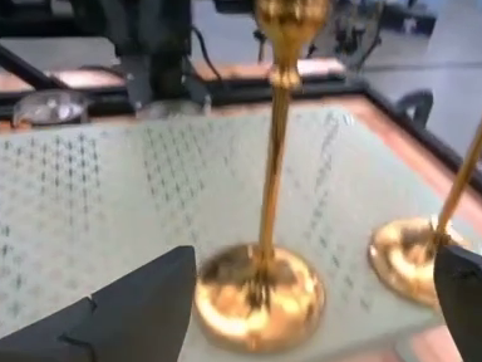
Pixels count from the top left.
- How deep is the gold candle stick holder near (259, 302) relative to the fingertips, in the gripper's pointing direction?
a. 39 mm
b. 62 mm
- b
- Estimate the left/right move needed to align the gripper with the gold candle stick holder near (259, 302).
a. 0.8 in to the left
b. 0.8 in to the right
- a
